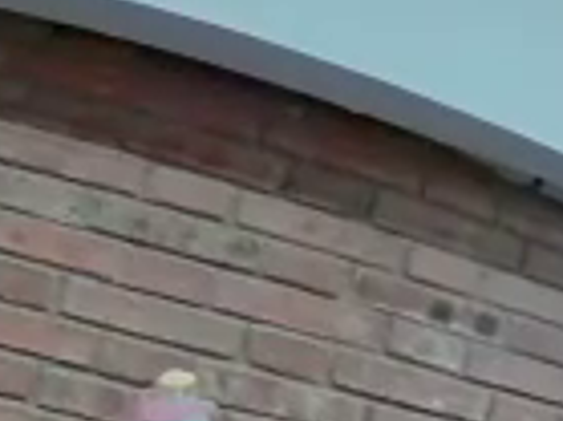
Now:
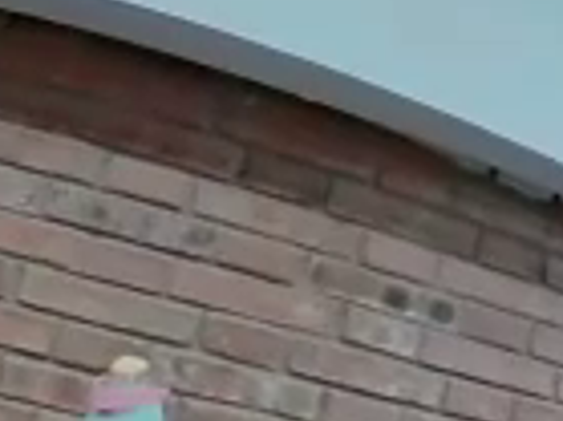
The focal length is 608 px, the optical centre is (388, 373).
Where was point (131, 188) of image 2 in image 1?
[174, 199]
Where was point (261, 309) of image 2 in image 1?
[305, 322]
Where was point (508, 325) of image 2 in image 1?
[553, 339]
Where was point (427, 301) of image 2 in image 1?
[472, 314]
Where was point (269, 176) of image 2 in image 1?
[313, 187]
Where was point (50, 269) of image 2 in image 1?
[94, 280]
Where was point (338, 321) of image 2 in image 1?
[383, 334]
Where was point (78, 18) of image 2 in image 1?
[122, 28]
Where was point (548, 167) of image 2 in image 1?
out of view
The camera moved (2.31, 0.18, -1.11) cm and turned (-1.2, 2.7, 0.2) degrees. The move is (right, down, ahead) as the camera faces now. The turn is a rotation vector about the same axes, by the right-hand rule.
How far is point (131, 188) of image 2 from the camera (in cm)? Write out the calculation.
Match in image 1: (174, 199)
Lens distortion: too large to triangulate
Depth by eye ≈ 76.0 cm
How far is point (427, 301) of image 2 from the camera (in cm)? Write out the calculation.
Match in image 1: (472, 314)
Lens distortion: small
Corrected for the turn = (472, 314) rotated by (1.2, -2.7, -0.2) degrees = (443, 301)
Disparity in x = 443 - 427 = 16 px
Pixels from centre = 443 - 388 = 55 px
Depth = (focal length · move right - pixels from centre · move ahead) / disparity = (608 · 2.31 - 55 · (-1.11)) / 16 = (1404.48 - (-61.05)) / 16 = 1465.53 / 16 = 91.6 cm
